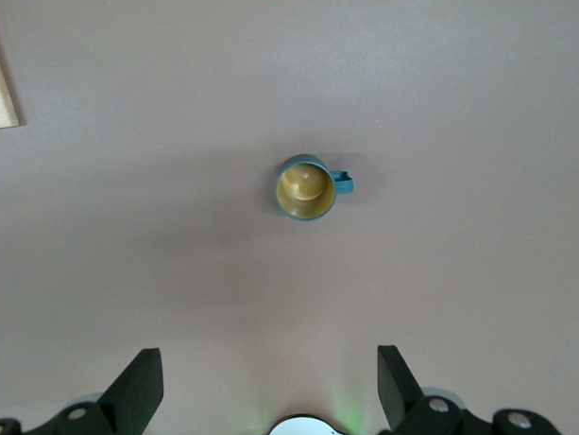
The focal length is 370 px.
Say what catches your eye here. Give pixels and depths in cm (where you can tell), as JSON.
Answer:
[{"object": "board", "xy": [0, 87]}, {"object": "cup", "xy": [306, 188], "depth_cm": 57.2}]

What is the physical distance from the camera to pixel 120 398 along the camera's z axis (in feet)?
0.376

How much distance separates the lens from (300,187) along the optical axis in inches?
22.52

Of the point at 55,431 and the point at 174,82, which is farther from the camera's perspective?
the point at 174,82

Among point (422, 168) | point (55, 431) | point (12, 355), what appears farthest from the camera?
point (12, 355)

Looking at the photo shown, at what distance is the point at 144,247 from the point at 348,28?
0.468 m

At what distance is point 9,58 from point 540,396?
1.069 m

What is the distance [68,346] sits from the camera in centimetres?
69.3

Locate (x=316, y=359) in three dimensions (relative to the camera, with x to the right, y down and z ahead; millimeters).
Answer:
(51, 265, 677)

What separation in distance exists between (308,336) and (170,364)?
0.889 ft

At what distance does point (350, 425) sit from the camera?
2.370 feet

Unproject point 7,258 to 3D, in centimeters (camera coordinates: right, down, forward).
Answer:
(-49.5, 7.2, 64.0)

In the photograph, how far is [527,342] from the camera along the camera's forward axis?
64.8 cm

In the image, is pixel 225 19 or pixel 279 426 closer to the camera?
pixel 225 19

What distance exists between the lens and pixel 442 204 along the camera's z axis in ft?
1.895

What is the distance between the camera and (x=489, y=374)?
67.1 centimetres

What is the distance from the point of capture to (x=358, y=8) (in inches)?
19.63

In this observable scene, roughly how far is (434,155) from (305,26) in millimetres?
268
